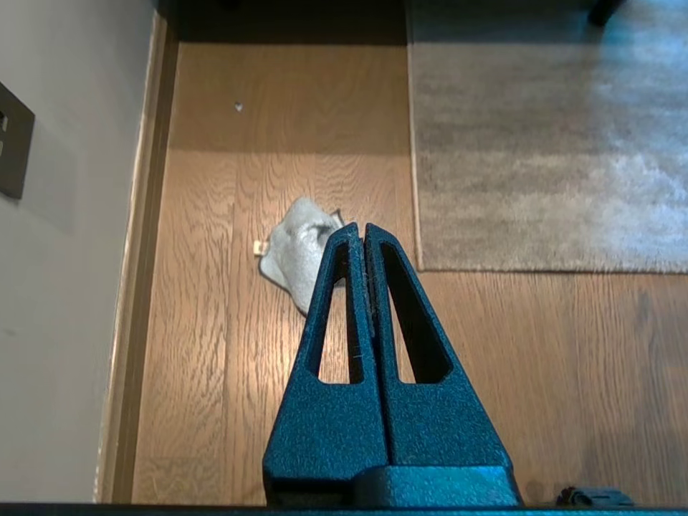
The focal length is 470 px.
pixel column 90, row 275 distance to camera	52.6cm
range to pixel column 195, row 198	72.7cm
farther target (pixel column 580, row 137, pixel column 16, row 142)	pixel column 580, row 137
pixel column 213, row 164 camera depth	74.4cm
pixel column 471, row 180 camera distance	74.9cm
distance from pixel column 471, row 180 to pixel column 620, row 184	23.8cm
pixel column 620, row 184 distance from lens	76.2cm
